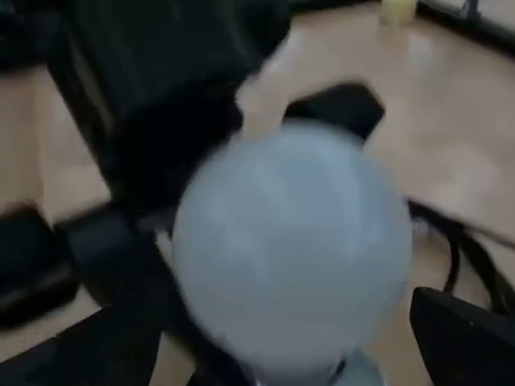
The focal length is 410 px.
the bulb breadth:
5.6 cm
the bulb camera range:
8.8 cm
